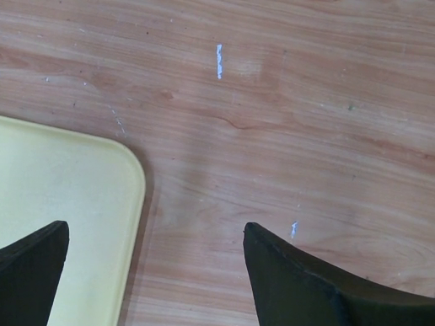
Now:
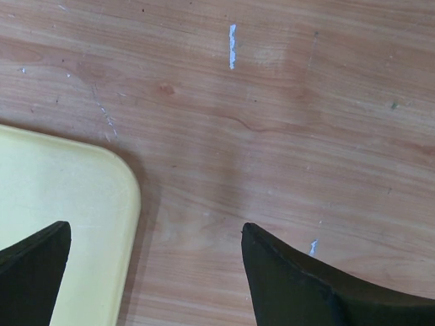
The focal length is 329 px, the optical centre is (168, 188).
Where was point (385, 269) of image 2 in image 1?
[356, 246]
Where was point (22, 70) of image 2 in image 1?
[46, 79]
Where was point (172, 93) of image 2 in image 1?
[171, 97]
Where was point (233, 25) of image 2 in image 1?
[220, 45]
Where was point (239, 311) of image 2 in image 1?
[234, 289]
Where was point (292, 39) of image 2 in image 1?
[267, 55]
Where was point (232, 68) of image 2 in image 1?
[219, 78]
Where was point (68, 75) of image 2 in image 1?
[85, 83]
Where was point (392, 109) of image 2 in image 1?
[349, 110]
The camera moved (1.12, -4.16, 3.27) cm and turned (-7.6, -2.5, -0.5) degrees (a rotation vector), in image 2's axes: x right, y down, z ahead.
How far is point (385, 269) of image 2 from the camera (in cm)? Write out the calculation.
In image 1: (356, 246)
Lens distortion: small
With the camera's turn undone = (356, 246) rotated by (7.6, 2.5, 0.5) degrees = (372, 204)
Shift in y = 204 - 269 = -65 px
Pixels from centre = 204 - 188 = 16 px
Depth = (focal length * move down - pixels from centre * move ahead) / shift = (329 * (-4.16) - 16 * 3.27) / (-65) = (-1368.64 - 52.32) / (-65) = -1420.96 / (-65) = 21.9 cm
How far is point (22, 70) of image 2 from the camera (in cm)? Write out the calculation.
In image 1: (46, 79)
Lens distortion: small
With the camera's turn undone = (46, 79) rotated by (7.6, 2.5, 0.5) degrees = (57, 29)
Shift in y = 29 - 70 = -41 px
Pixels from centre = 29 - 188 = -159 px
Depth = (focal length * move down - pixels from centre * move ahead) / shift = (329 * (-4.16) - (-159) * 3.27) / (-41) = (-1368.64 - (-519.93)) / (-41) = -848.71 / (-41) = 20.7 cm
